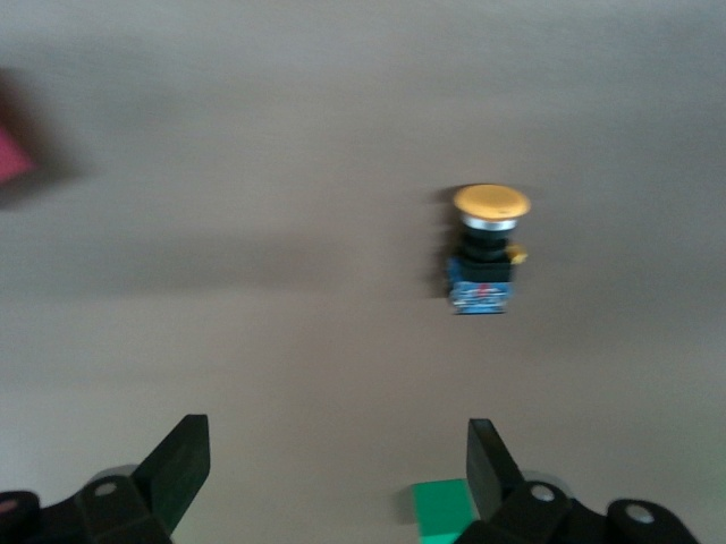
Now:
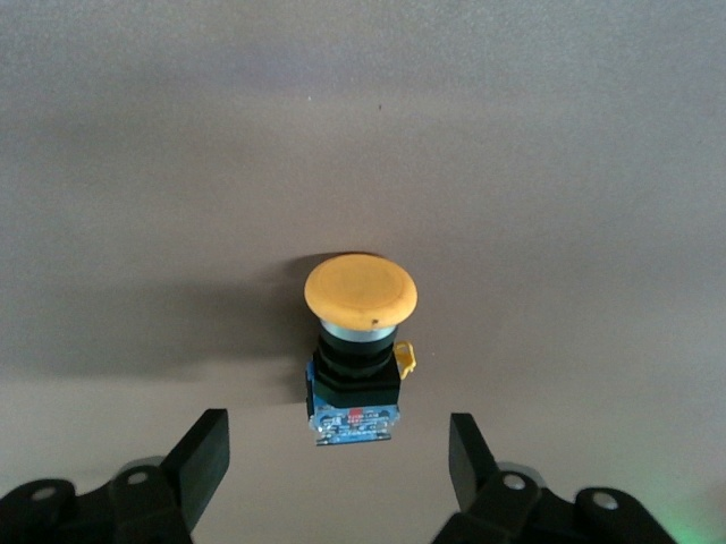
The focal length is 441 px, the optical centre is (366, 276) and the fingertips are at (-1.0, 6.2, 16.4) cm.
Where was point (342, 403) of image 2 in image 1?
[475, 278]
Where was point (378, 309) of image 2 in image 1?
[505, 207]
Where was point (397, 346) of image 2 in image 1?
[511, 246]
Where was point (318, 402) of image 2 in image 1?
[457, 281]
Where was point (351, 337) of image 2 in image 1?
[484, 226]
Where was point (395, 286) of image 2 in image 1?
[513, 196]
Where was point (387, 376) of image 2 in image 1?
[506, 259]
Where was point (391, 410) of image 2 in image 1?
[507, 288]
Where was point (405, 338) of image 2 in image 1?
[518, 240]
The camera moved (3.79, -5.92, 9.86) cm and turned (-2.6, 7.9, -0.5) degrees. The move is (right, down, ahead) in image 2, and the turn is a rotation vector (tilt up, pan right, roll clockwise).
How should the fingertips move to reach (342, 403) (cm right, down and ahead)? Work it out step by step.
Same point in image 1: (475, 278)
Lens distortion: small
Without the rotation = (475, 278) rotated by (2.6, -7.9, 0.5) degrees = (412, 259)
Shift in y = 259 - 403 = -144 px
Pixels from centre = 259 - 276 = -17 px
Depth = (focal length · move down - pixels from centre · move ahead) / shift = (441 · (-5.92) - (-17) · 9.86) / (-144) = (-2610.72 - (-167.62)) / (-144) = -2443.1 / (-144) = 17.0 cm
Right of the camera = (x - centre x) · depth / focal length = (342 - 366) · 17.0 / 441 = -0.9 cm
Down from the camera = (y - centre y) · depth / focal length = (403 - 276) · 17.0 / 441 = 4.9 cm
From the fingertips = (right, down, depth) - fingertips = (-0.9, 4.9, 17.0) - (-1.0, 6.2, 16.4) = (0.1, -1.3, 0.6) cm
Would closing now pinch that exact spot? maybe
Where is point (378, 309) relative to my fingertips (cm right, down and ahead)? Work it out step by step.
Same point in image 1: (505, 207)
Lens distortion: small
Without the rotation = (505, 207) rotated by (2.6, -7.9, 0.5) degrees = (442, 190)
Shift in y = 190 - 309 = -119 px
Pixels from centre = 190 - 276 = -86 px
Depth = (focal length · move down - pixels from centre · move ahead) / shift = (441 · (-5.92) - (-86) · 9.86) / (-119) = (-2610.72 - (-847.96)) / (-119) = -1762.76 / (-119) = 14.8 cm
Right of the camera = (x - centre x) · depth / focal length = (378 - 366) · 14.8 / 441 = 0.4 cm
Down from the camera = (y - centre y) · depth / focal length = (309 - 276) · 14.8 / 441 = 1.1 cm
From the fingertips = (right, down, depth) - fingertips = (0.4, 1.1, 14.8) - (-1.0, 6.2, 16.4) = (1.4, -5.1, -1.6) cm
Would closing now pinch that exact spot? no
